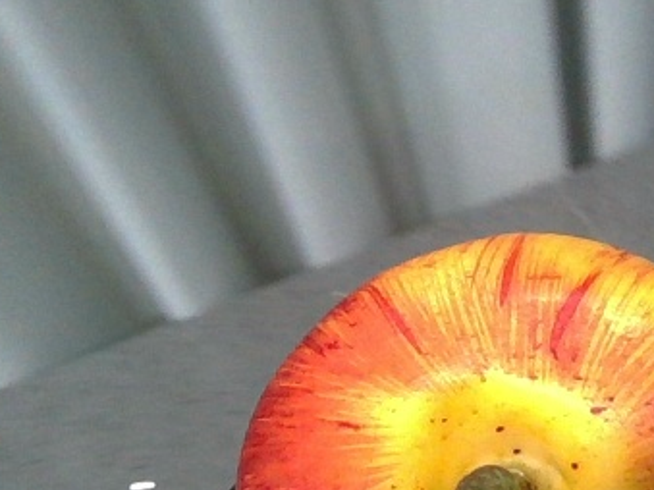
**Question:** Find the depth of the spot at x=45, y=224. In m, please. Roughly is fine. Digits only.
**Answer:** 0.42

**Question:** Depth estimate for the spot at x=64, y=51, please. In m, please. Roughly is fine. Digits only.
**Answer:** 0.35

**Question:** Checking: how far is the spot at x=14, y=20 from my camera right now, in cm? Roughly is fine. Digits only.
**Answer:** 34

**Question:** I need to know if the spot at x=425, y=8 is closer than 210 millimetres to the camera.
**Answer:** no

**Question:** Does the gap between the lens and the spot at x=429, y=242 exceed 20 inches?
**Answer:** no

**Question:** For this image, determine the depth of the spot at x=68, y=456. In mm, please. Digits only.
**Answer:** 372

